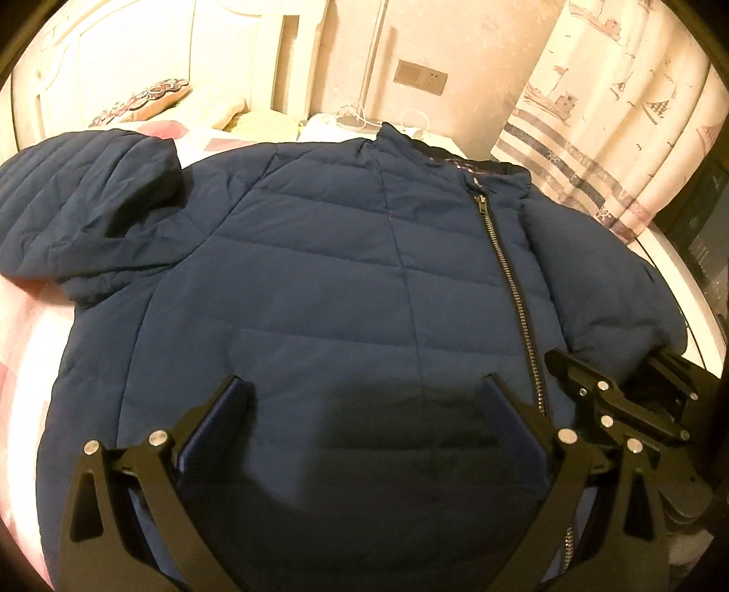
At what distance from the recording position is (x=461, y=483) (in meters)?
0.095

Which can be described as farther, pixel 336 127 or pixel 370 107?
pixel 370 107

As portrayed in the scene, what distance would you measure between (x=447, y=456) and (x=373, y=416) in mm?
38

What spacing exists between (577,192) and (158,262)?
31.93 inches

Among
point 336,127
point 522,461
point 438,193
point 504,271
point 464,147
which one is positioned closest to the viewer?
point 522,461

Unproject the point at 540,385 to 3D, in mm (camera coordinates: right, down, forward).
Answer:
(100, 48, 131)

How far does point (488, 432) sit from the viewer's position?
0.113 metres

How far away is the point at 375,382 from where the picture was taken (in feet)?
0.380

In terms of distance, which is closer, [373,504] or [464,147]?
[373,504]

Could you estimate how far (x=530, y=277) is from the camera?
0.604 feet

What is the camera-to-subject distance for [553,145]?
1.873 ft

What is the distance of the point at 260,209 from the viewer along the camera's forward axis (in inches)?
6.57

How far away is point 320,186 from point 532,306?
0.172 metres

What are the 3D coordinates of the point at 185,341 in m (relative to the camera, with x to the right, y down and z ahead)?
(-0.079, 0.018, 0.106)

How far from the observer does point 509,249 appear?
0.655ft

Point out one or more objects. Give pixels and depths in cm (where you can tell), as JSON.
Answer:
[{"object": "pink sheet", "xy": [28, 355]}, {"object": "white headboard", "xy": [114, 50]}, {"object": "navy quilted jacket", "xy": [319, 273], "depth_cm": 14.5}, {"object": "ship-print curtain", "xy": [615, 114]}]

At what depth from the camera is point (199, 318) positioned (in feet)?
0.377

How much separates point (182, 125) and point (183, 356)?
0.317 metres
